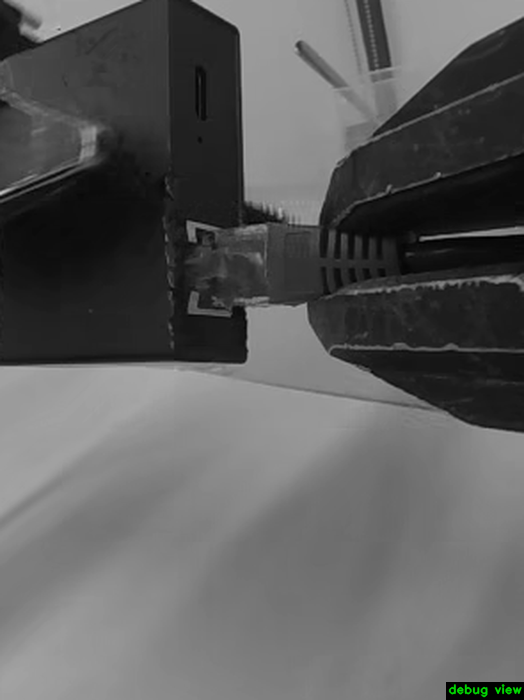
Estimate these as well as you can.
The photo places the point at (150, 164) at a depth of 10 cm.
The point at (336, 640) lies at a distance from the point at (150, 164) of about 15 cm.
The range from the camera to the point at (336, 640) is 20 cm.
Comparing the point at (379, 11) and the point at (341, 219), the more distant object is the point at (379, 11).
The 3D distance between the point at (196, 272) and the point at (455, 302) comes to 4 cm.
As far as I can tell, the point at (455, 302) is 6 cm from the camera.
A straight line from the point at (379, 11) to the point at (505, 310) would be 80 cm long.
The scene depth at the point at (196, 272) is 10 cm.
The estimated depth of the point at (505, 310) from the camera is 6 cm.
